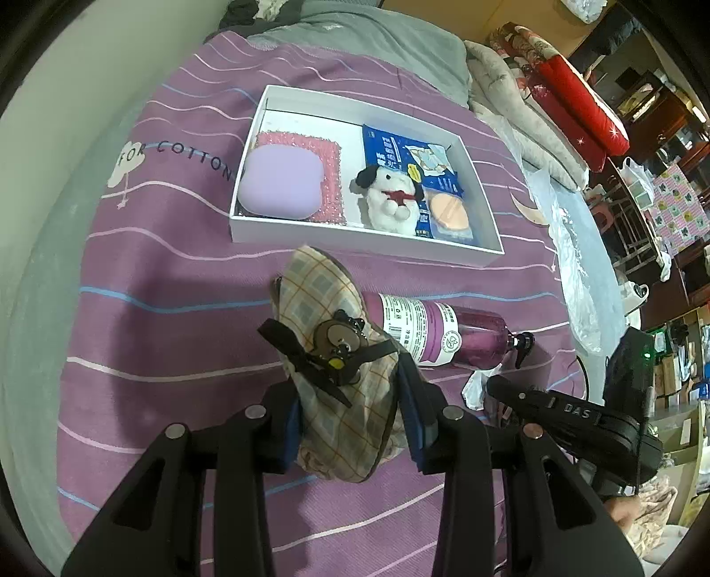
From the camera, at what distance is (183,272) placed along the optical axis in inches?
6.37

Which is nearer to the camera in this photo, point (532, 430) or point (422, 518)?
point (532, 430)

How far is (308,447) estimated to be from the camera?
3.58 inches

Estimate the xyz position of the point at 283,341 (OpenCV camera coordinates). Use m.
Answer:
(-0.025, 0.018, 0.098)

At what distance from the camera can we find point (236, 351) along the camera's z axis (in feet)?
0.523

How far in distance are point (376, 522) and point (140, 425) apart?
15.9 centimetres

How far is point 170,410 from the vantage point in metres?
0.123

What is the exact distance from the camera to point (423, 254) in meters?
0.245

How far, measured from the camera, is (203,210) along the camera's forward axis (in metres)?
0.183

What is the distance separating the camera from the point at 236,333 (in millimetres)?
164

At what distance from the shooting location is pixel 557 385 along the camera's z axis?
264 mm

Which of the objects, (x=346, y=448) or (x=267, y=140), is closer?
(x=346, y=448)

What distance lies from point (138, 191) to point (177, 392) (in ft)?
0.478

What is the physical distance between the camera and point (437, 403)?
8.1 cm

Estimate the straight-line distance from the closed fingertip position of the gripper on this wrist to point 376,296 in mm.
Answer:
70

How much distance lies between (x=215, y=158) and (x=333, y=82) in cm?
22.0

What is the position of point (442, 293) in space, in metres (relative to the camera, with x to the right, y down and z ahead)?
(0.084, 0.000, 0.243)

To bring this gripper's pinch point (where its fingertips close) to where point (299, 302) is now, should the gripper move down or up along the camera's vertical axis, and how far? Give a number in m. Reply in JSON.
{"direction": "up", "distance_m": 0.031}

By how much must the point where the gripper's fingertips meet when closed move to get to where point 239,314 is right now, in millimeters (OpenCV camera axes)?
(-75, -21, 41)

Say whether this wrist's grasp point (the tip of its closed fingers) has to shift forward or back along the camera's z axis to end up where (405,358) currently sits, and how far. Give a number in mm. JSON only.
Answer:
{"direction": "back", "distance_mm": 24}

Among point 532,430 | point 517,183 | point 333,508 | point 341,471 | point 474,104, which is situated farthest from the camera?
point 474,104

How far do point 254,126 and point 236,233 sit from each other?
11.2cm

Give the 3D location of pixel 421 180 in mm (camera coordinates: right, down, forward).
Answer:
(83, -133, 296)

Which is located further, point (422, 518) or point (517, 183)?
point (517, 183)

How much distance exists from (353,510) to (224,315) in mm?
155

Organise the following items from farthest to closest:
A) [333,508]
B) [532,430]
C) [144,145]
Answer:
1. [144,145]
2. [333,508]
3. [532,430]

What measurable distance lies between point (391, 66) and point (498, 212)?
1.048ft
